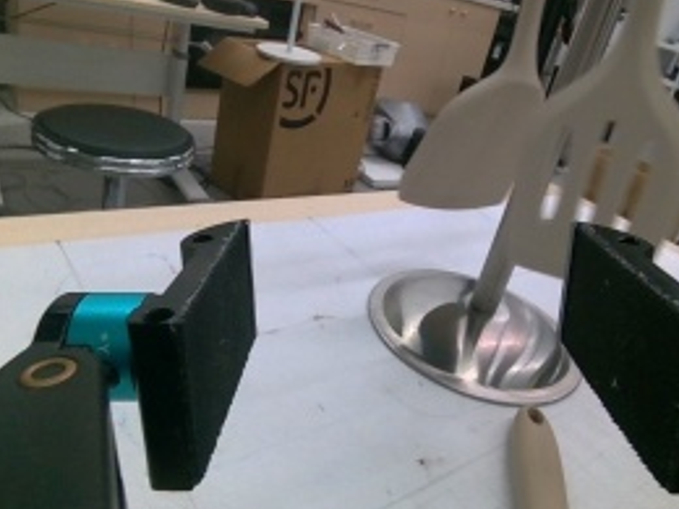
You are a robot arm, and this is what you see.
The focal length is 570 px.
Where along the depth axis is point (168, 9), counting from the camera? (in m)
1.401 m

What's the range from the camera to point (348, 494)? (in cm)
25.2 cm

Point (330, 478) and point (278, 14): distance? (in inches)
101.6 in

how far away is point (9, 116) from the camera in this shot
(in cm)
219.6 cm

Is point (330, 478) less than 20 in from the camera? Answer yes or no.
yes

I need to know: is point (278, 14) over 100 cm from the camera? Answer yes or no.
yes

